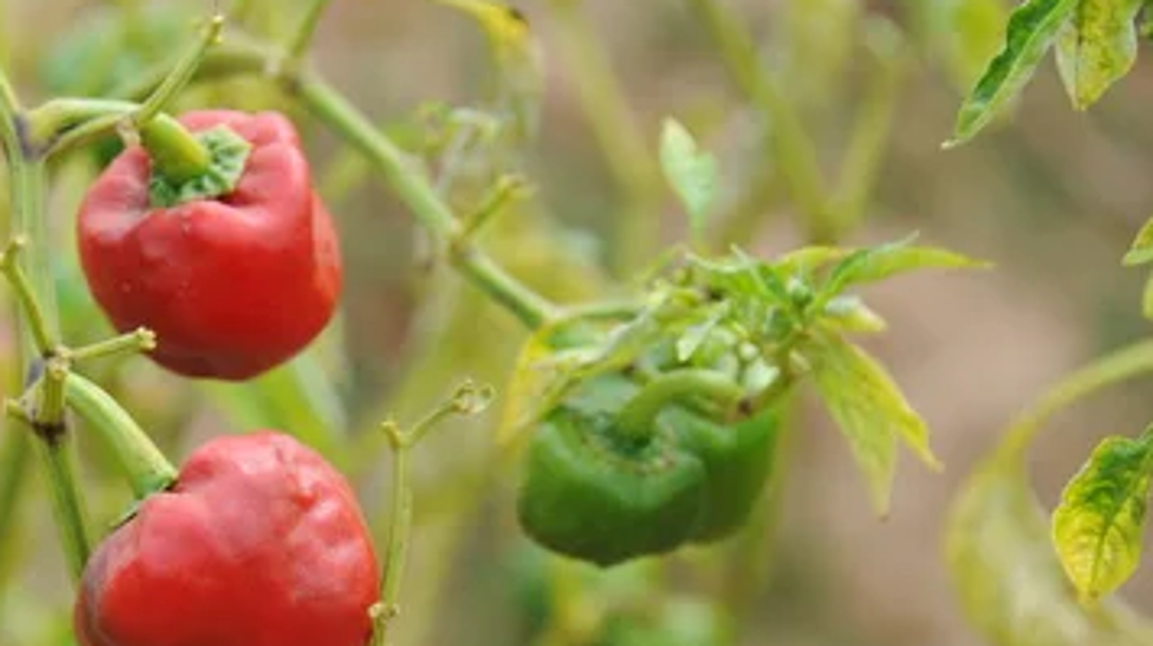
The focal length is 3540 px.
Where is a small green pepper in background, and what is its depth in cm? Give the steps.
Location: (641, 475)
Opposite edges: (521, 488), (774, 459)
Apparent size = sqrt((774 - 521)**2 + (488 - 459)**2) = 255 px
Physical size ~ 5.4 cm
Distance from the camera = focal length * physical size / apparent size = 3540 * 5.4 / 255 = 75.0 cm
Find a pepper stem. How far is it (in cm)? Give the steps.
Location: (673, 394)
Opposite edges: (615, 420), (735, 381)
Apparent size = sqrt((735 - 615)**2 + (420 - 381)**2) = 126 px
Physical size ~ 2.6 cm
Distance from the camera = focal length * physical size / apparent size = 3540 * 2.6 / 126 = 73.0 cm
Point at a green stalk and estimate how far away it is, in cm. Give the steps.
Location: (423, 202)
Opposite edges: (300, 76), (537, 326)
Apparent size = sqrt((537 - 300)**2 + (326 - 76)**2) = 344 px
Physical size ~ 7.6 cm
Distance from the camera = focal length * physical size / apparent size = 3540 * 7.6 / 344 = 78.2 cm
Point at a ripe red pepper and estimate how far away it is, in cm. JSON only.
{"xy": [235, 582], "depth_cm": 67.7}
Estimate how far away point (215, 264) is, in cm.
71.4
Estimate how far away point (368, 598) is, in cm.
69.2
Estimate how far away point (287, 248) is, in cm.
72.0
